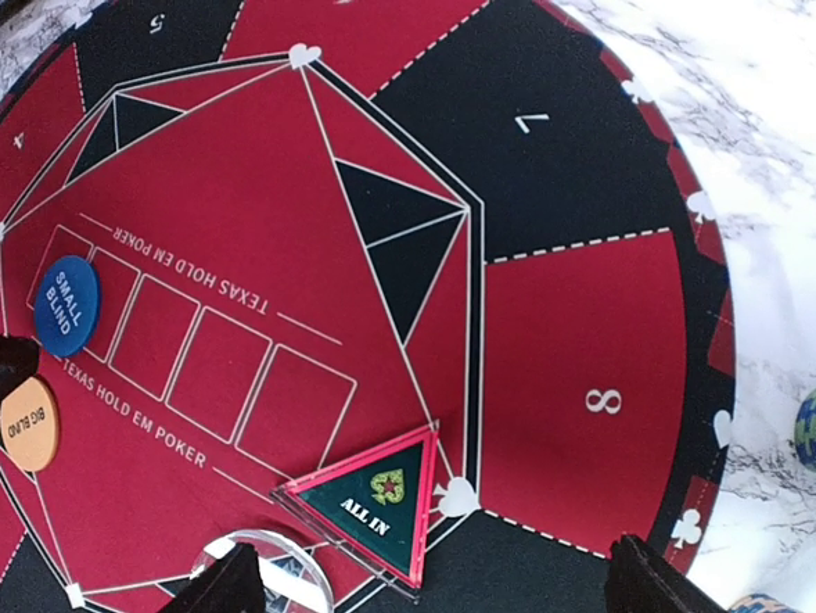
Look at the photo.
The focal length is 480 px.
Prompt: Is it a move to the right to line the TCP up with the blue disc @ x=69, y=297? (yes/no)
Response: no

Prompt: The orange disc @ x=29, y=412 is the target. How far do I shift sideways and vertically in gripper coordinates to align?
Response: 202 mm left, 28 mm down

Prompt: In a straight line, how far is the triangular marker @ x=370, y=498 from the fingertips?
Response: 76 mm

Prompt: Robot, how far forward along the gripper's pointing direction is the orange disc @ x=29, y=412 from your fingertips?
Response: 82 mm

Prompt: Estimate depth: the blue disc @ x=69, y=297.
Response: 183 mm

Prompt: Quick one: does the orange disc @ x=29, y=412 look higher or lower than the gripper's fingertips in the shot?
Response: higher

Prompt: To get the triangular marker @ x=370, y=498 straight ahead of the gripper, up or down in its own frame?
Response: down

